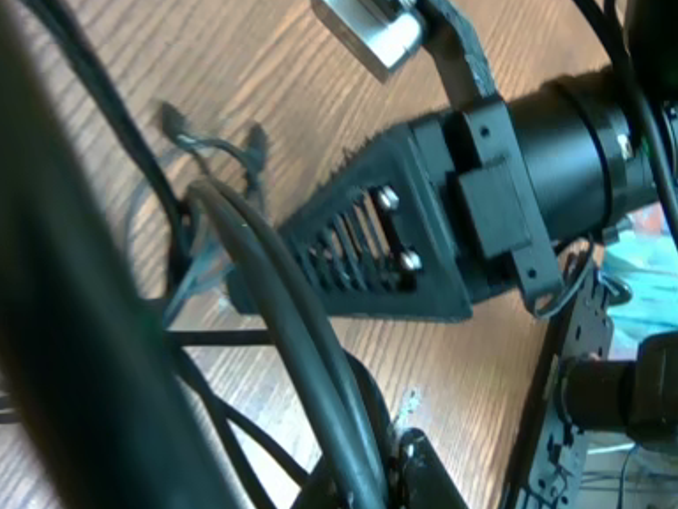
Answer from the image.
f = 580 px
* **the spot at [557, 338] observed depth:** 21.1 inches
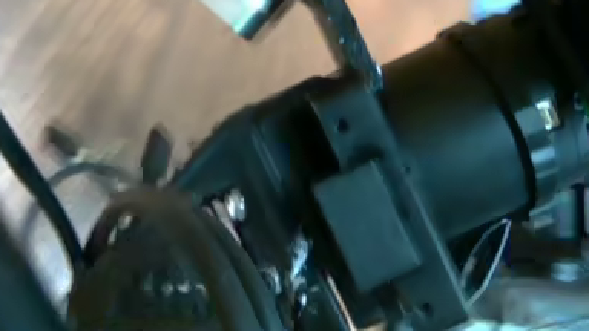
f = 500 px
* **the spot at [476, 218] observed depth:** 5.6 inches
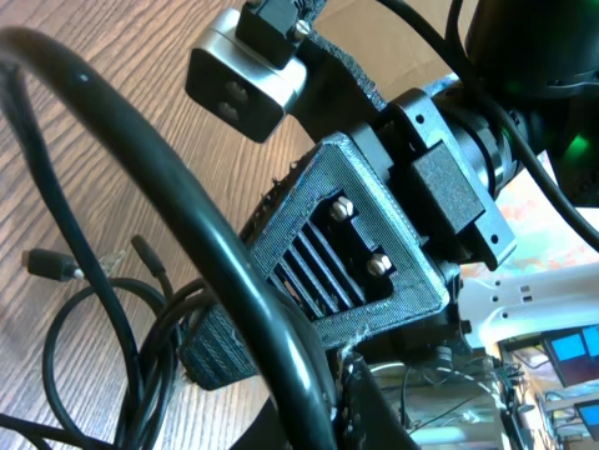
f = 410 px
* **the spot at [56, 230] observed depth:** 10.8 inches
